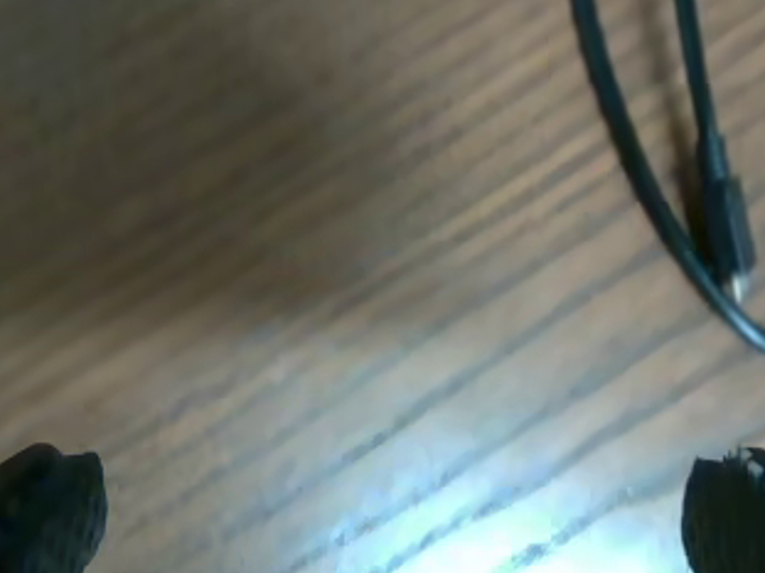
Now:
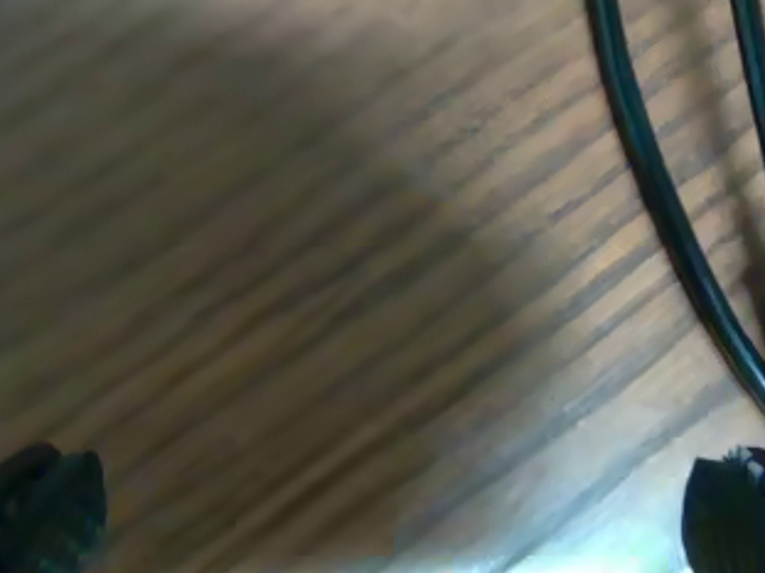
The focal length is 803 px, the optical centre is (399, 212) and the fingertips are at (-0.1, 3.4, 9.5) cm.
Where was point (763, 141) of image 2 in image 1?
[689, 72]
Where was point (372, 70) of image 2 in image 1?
[407, 4]
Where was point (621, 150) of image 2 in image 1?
[586, 73]
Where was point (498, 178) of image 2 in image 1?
[495, 89]
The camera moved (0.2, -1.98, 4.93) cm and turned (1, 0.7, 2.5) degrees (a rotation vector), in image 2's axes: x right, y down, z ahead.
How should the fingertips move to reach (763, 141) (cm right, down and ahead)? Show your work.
Same point in image 1: (689, 72)
Lens distortion: small
Corrected for the turn = (689, 72) rotated by (-1, -0.7, -2.5) degrees = (671, 75)
Disparity in x = 671 - 763 = -92 px
Pixels from centre = 671 - 399 = 272 px
Depth = (focal length × move right - pixels from centre × move ahead) / disparity = (803 × 0.2 - 272 × 4.93) / (-92) = (160.6 - 1340.96) / (-92) = -1180.36 / (-92) = 12.8 cm
Right of the camera = (x - centre x) × depth / focal length = (763 - 399) × 12.8 / 803 = 5.8 cm
Down from the camera = (y - centre y) × depth / focal length = (141 - 212) × 12.8 / 803 = -1.1 cm
From the fingertips = (right, down, depth) - fingertips = (5.8, -1.1, 12.8) - (-0.1, 3.4, 9.5) = (5.9, -4.5, 3.3) cm
Between the fingers? no
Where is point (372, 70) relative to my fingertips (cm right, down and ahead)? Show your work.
Same point in image 1: (407, 4)
Lens distortion: small
Corrected for the turn = (407, 4) rotated by (-1, -0.7, -2.5) degrees = (388, 19)
Disparity in y = 19 - 70 = -51 px
Pixels from centre = 19 - 212 = -193 px
Depth = (focal length × move down - pixels from centre × move ahead) / disparity = (803 × (-1.98) - (-193) × 4.93) / (-51) = (-1589.94 - (-951.49)) / (-51) = -638.45 / (-51) = 12.5 cm
Right of the camera = (x - centre x) × depth / focal length = (372 - 399) × 12.5 / 803 = -0.4 cm
Down from the camera = (y - centre y) × depth / focal length = (70 - 212) × 12.5 / 803 = -2.2 cm
From the fingertips = (right, down, depth) - fingertips = (-0.4, -2.2, 12.5) - (-0.1, 3.4, 9.5) = (-0.3, -5.6, 3.0) cm
Between the fingers? no
